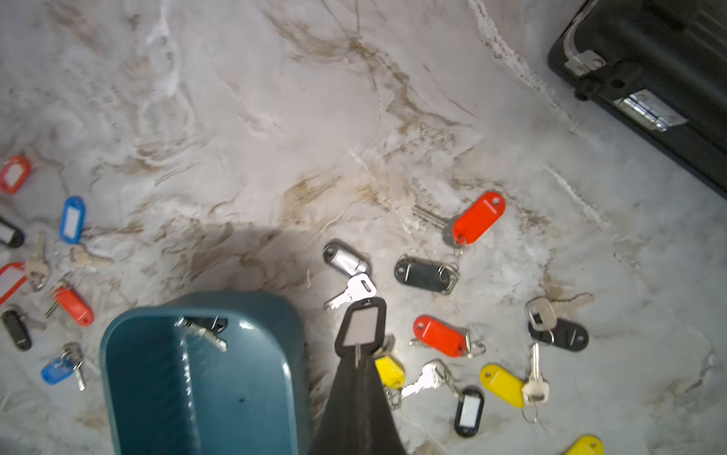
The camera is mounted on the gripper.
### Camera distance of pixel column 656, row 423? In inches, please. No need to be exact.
9 in.

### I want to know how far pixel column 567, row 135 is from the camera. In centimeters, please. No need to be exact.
20 cm.

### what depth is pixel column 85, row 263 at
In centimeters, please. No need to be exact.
28 cm.

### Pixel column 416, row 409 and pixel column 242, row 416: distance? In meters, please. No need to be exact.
0.18 m.

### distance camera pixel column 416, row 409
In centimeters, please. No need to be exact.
25 cm.

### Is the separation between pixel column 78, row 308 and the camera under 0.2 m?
No.

